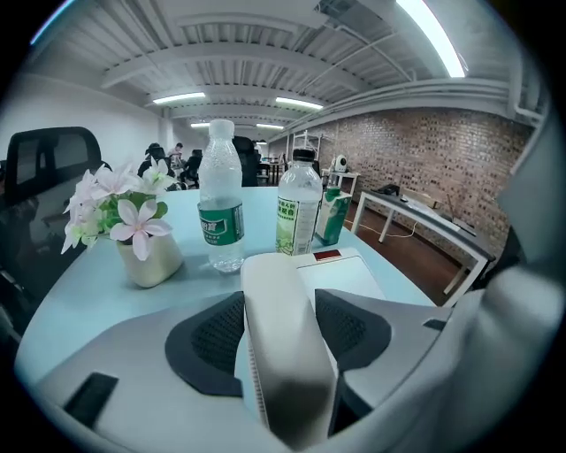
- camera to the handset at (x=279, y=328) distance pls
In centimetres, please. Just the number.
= 8.6
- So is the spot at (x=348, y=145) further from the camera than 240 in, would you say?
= no
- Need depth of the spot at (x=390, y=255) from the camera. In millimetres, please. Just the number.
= 1444
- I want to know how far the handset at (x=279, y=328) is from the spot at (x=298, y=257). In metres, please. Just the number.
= 0.083
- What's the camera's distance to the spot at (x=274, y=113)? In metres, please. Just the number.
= 3.535
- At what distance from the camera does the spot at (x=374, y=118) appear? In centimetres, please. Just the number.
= 196.2
